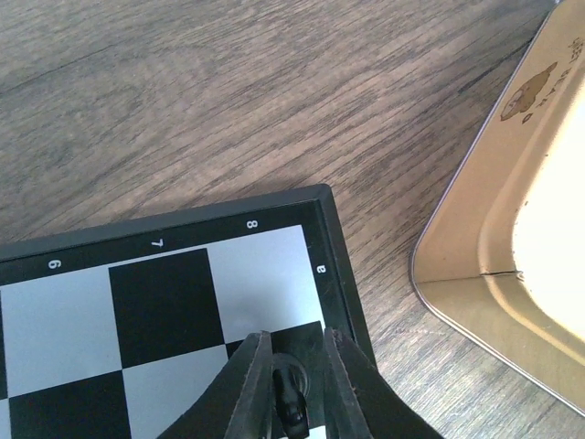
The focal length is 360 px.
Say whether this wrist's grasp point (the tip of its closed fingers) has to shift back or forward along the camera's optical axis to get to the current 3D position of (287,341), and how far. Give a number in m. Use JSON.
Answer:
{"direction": "forward", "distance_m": 0.021}

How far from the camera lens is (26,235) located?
0.420 feet

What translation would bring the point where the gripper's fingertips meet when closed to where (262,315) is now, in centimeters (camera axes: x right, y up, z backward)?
(-1.1, 0.5, -2.1)

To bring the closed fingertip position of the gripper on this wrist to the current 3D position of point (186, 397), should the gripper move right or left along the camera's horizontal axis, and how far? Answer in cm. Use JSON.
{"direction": "left", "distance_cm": 3.4}

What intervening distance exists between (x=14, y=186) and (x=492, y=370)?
7.67 inches

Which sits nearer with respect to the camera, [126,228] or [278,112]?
[126,228]

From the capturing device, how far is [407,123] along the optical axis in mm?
157

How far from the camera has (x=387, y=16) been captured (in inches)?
6.58

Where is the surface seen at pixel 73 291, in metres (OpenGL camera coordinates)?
(-0.070, -0.021, -0.111)

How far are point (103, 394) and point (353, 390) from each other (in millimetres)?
84

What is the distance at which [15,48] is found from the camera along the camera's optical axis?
14.2 centimetres

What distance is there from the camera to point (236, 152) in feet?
0.473

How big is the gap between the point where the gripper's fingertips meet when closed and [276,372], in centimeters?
1.5

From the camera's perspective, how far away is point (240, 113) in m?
0.148

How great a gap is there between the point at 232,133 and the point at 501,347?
13.0cm

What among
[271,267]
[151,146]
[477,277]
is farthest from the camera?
[151,146]

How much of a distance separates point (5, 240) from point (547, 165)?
0.175 meters

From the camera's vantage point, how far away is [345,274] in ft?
0.404

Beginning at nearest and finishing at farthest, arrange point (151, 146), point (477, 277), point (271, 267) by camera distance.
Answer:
1. point (477, 277)
2. point (271, 267)
3. point (151, 146)

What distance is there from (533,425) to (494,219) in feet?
0.312

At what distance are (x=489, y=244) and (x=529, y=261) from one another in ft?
0.034

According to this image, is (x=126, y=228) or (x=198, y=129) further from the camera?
(x=198, y=129)

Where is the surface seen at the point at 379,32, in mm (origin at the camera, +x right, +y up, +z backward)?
(39, 88, -165)

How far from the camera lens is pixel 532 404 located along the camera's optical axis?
0.138 metres

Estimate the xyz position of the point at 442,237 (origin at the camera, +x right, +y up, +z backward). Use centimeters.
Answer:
(5.1, -0.5, -12.4)

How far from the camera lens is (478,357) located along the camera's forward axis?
5.48 inches
